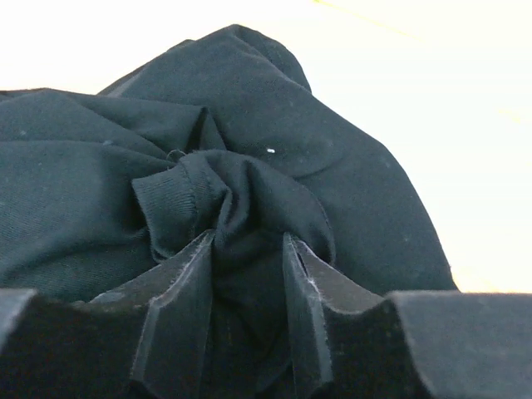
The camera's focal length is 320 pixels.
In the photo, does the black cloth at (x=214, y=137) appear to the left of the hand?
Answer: yes
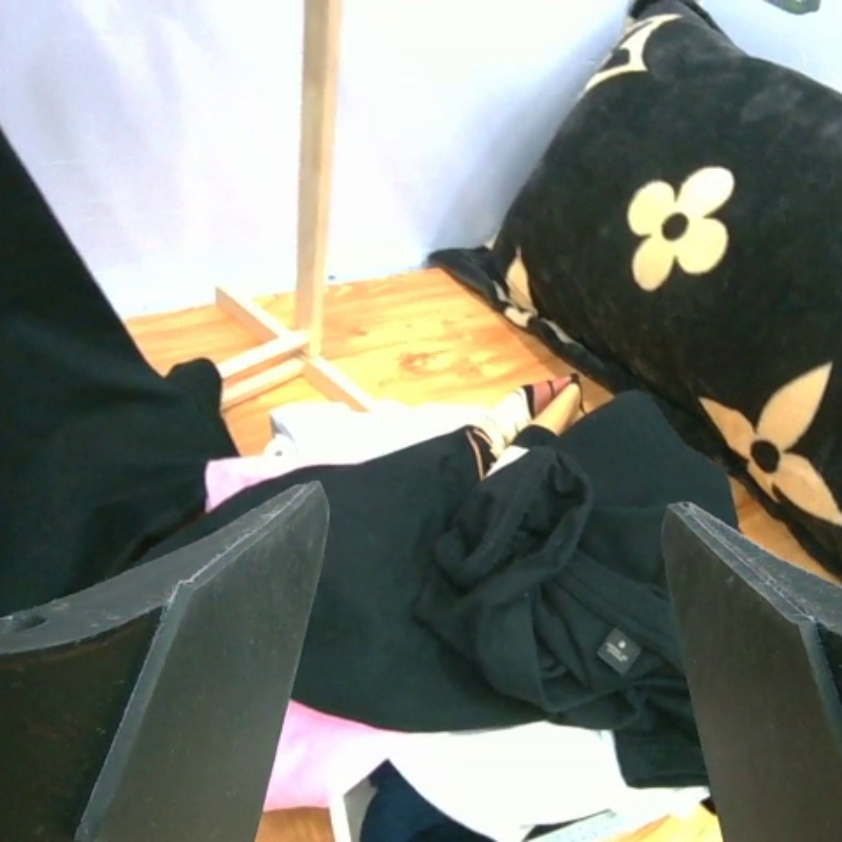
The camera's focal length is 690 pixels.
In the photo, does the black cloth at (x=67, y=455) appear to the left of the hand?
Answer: yes
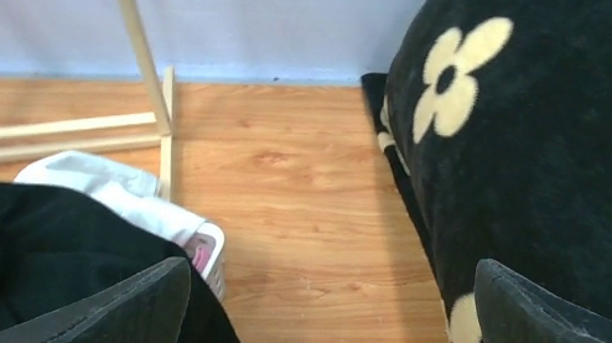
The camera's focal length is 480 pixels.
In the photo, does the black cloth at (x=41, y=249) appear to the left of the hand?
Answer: yes
